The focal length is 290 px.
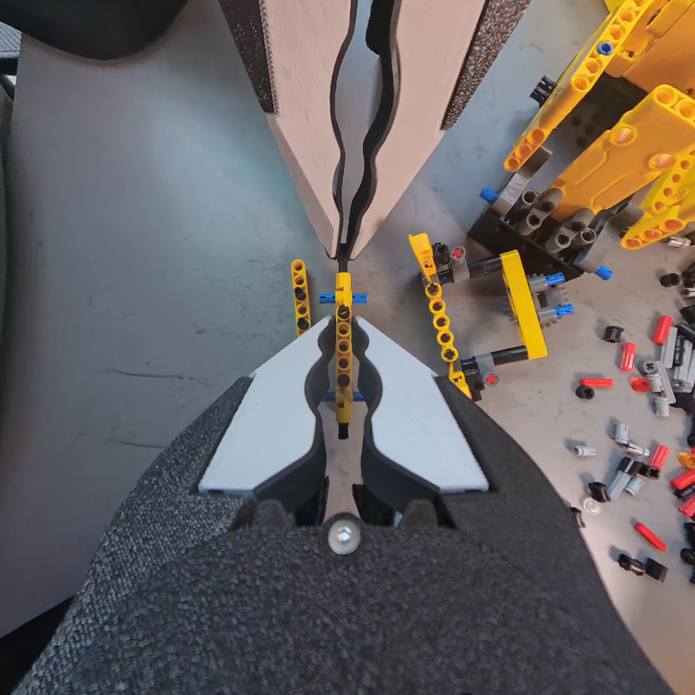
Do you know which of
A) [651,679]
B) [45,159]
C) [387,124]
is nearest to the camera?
[651,679]

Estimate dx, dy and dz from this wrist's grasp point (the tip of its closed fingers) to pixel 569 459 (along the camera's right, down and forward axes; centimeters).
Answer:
(12.2, 7.6, 0.8)

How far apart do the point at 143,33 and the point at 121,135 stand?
61 mm

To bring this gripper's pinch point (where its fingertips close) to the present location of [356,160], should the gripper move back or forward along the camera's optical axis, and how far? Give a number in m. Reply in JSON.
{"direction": "forward", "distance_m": 0.021}

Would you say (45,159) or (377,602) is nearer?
(377,602)

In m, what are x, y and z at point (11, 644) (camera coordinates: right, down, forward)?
(-0.158, 0.139, 0.137)

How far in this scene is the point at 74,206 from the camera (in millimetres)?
167

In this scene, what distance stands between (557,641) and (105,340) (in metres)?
0.21

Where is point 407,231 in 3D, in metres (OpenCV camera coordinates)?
(0.035, -0.067, 0.170)

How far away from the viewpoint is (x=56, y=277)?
163mm

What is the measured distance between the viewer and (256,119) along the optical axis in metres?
0.17

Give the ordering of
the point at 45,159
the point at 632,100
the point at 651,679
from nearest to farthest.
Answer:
the point at 651,679 → the point at 632,100 → the point at 45,159

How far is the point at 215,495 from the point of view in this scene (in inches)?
2.43

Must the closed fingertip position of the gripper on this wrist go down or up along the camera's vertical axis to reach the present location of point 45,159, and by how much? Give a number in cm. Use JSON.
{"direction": "up", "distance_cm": 9.4}

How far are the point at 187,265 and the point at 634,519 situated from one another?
28.3 centimetres

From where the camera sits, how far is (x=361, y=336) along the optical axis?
0.12 m

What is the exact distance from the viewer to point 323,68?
0.09 meters

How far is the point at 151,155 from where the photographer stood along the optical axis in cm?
17.0

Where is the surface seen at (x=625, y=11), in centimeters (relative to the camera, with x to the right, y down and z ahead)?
(9.8, -11.9, 10.3)

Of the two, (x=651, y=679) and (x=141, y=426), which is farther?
(x=141, y=426)

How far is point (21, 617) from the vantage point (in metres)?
0.15

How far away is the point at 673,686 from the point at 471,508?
221mm

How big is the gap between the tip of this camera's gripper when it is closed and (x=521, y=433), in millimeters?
115

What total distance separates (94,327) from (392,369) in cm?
16.9

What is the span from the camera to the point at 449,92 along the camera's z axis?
0.315ft

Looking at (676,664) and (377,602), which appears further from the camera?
(676,664)

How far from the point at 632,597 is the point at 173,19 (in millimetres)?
420
